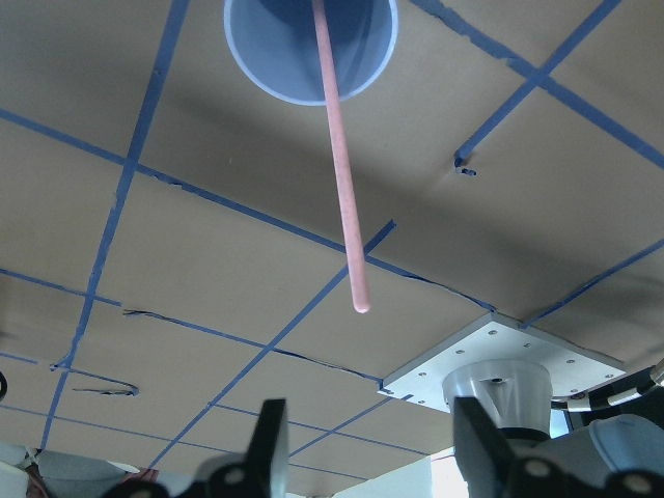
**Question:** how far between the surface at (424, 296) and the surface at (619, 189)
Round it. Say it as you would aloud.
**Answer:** twenty-three centimetres

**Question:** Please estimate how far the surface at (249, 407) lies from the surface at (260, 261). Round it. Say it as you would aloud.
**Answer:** forty-one centimetres

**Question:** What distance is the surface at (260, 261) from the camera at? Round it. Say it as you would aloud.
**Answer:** fifty-two centimetres

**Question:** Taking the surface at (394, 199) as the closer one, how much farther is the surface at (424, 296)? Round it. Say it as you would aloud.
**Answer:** twelve centimetres

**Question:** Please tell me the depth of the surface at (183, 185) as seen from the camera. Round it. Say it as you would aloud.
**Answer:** forty-four centimetres

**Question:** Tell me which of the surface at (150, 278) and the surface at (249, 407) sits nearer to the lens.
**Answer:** the surface at (150, 278)

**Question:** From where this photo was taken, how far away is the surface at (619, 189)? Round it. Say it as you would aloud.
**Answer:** forty-two centimetres

